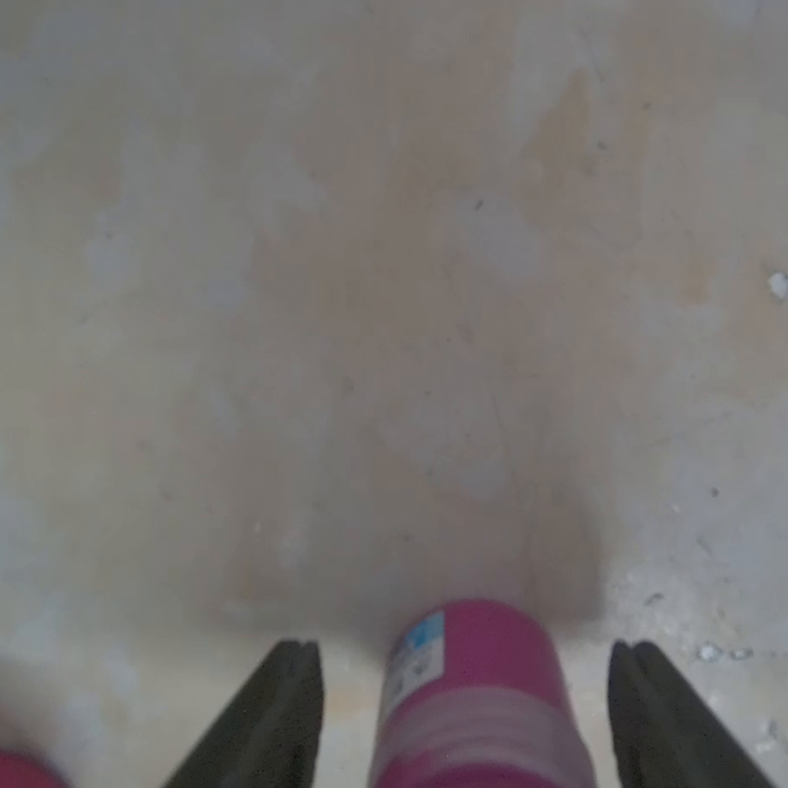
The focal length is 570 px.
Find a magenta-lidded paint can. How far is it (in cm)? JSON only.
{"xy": [482, 749], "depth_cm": 7.9}
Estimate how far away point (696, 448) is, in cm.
9.7
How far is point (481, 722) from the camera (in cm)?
8.2
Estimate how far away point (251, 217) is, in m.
0.090
